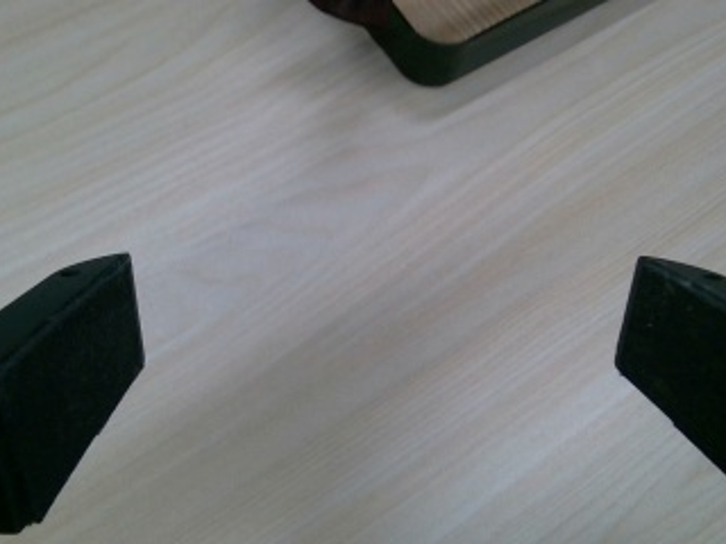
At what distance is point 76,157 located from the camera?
0.221 meters

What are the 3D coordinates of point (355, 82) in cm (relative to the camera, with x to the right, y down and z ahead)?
(-0.4, -9.4, 24.5)

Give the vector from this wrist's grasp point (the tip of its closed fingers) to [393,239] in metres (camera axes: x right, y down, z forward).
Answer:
(0.008, -0.017, 0.111)

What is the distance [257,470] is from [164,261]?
95 mm

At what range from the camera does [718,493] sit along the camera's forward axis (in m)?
0.202

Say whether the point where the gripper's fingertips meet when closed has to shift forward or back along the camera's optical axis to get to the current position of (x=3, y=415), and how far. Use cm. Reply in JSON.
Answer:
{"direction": "back", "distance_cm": 5.5}

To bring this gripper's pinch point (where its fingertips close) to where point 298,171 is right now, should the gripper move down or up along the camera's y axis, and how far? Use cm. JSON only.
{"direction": "up", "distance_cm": 4.9}

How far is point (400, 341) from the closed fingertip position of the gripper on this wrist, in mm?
102

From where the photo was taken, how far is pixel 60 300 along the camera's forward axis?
0.234ft

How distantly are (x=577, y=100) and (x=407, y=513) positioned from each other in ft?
0.697

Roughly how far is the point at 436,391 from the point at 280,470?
0.070 meters

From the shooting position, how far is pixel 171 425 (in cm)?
19.1

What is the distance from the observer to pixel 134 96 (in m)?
0.232

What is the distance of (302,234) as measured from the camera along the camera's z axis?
8.64 inches

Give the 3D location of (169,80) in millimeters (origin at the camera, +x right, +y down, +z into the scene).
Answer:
(-95, -94, 236)

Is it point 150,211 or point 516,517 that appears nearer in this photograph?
point 516,517

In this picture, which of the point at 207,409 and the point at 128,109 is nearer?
the point at 207,409

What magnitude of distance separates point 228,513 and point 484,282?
14.1 centimetres

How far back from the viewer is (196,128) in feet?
0.755

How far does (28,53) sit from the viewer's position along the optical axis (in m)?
0.234

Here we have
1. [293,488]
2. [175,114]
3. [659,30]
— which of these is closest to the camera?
[293,488]

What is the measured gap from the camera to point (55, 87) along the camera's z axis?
23.0cm

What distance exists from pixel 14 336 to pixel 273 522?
0.491 feet

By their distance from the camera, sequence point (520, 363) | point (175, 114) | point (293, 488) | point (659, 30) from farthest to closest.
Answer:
1. point (659, 30)
2. point (175, 114)
3. point (520, 363)
4. point (293, 488)

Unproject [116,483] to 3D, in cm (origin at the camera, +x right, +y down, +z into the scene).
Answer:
(-9.4, 8.1, 18.3)

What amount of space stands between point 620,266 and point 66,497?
250 mm

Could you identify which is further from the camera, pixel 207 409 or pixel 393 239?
pixel 393 239
